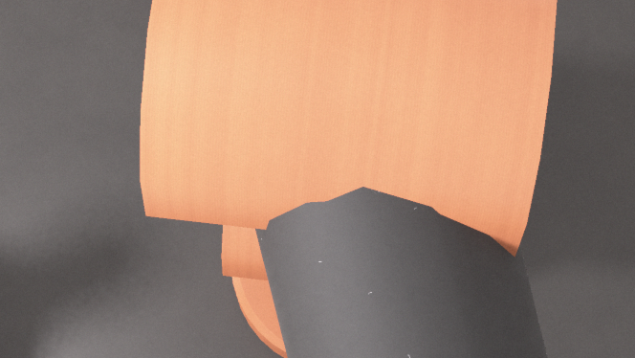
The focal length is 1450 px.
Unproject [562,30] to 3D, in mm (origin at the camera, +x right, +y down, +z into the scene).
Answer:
(139, -85, 819)

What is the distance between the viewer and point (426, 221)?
337 mm

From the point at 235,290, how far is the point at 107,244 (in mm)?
84

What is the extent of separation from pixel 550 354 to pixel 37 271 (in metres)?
0.278

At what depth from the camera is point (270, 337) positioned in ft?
2.432

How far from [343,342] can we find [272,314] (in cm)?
40.3

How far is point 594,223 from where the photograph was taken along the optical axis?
2.594 feet

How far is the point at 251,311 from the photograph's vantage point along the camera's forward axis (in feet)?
2.438

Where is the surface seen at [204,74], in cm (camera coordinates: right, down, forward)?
(-2.6, -2.4, 32.6)

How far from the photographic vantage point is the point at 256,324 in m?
0.743

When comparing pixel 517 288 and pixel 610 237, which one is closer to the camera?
pixel 517 288

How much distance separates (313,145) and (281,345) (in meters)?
0.421

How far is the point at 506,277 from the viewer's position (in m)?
0.348

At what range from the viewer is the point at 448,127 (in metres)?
0.326

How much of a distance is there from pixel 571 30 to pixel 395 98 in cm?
51.4

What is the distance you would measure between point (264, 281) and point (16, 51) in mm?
200

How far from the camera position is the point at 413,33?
325mm

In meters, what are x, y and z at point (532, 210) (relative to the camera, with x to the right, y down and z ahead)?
(0.118, 0.017, 0.792)

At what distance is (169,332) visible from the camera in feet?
2.541
